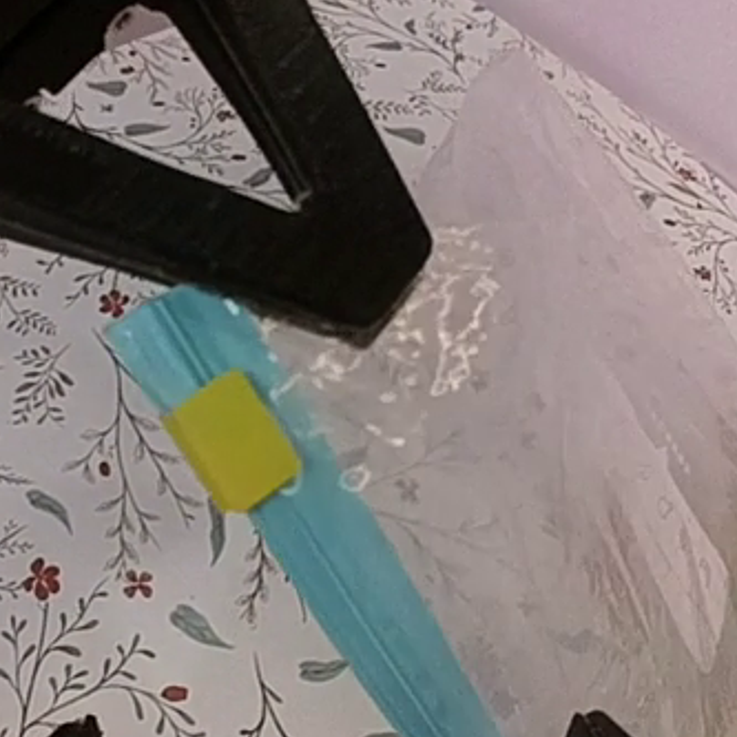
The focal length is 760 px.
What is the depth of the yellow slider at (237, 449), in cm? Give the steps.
Actual span ≈ 1.5 cm
Opposite edges: (199, 391), (270, 497)
Apparent span = sqrt((270 - 199)^2 + (497 - 391)^2) = 128 px
Depth = focal length * actual span / apparent span = 760 * 1.5 / 128 = 8.9 cm
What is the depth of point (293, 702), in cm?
31.3
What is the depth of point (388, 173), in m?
0.088
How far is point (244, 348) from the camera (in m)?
0.089
